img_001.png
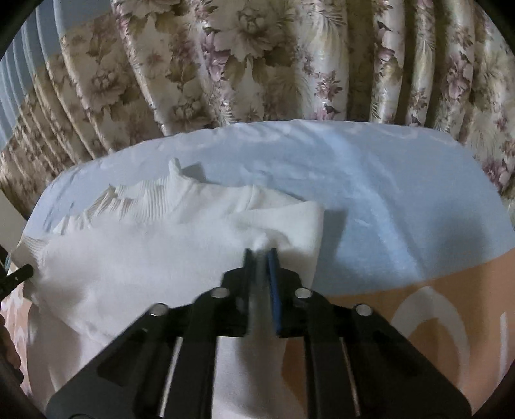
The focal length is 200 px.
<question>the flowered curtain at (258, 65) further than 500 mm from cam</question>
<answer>No.</answer>
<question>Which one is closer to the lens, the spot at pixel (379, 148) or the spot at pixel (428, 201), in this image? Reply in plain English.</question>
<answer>Between the spot at pixel (379, 148) and the spot at pixel (428, 201), the one that comes first in depth is the spot at pixel (428, 201).</answer>
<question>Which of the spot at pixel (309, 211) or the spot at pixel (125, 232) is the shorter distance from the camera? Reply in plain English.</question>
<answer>Weighing the spot at pixel (309, 211) against the spot at pixel (125, 232) for camera distance, the nearer is the spot at pixel (309, 211).</answer>
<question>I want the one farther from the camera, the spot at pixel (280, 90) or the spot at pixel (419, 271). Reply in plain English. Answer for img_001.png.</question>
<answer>Of the pair the spot at pixel (280, 90) and the spot at pixel (419, 271), the one farther out is the spot at pixel (280, 90).</answer>
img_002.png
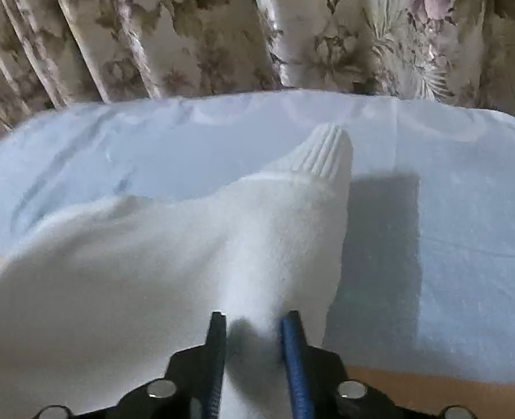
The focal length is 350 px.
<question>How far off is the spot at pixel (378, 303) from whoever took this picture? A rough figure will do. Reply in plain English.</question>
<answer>The range from the camera to the spot at pixel (378, 303) is 172 mm.</answer>
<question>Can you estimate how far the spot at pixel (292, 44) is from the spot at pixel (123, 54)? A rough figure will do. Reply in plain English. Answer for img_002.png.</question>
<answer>Straight-line distance, the spot at pixel (123, 54) to the spot at pixel (292, 44): 331 mm.</answer>
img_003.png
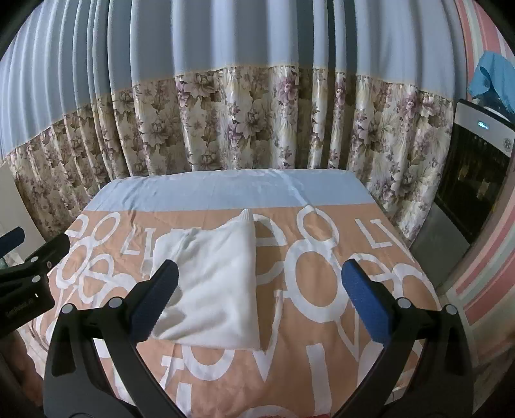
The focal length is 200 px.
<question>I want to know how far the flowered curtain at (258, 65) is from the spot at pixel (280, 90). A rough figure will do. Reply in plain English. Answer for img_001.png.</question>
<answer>The 3D distance between the flowered curtain at (258, 65) and the spot at pixel (280, 90) comes to 92 mm.</answer>
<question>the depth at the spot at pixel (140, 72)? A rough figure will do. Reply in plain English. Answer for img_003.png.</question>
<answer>Measured from the camera, the spot at pixel (140, 72) is 600 mm away.</answer>
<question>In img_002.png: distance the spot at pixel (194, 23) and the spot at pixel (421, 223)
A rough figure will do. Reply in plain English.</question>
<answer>The spot at pixel (194, 23) and the spot at pixel (421, 223) sit about 483 mm from each other.</answer>
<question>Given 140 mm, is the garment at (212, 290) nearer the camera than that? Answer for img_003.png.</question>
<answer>No.</answer>
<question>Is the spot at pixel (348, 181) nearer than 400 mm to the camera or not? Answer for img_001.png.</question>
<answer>Yes.</answer>
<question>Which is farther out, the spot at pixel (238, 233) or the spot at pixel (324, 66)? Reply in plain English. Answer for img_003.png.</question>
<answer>Between the spot at pixel (238, 233) and the spot at pixel (324, 66), the greater distance from the camera belongs to the spot at pixel (324, 66).</answer>
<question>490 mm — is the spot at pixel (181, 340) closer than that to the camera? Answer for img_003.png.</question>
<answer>Yes.</answer>
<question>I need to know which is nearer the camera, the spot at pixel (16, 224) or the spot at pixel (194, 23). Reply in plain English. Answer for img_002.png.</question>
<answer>Of the two, the spot at pixel (16, 224) and the spot at pixel (194, 23), the one nearest the camera is the spot at pixel (16, 224).</answer>
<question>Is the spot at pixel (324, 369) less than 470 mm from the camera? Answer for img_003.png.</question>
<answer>Yes.</answer>
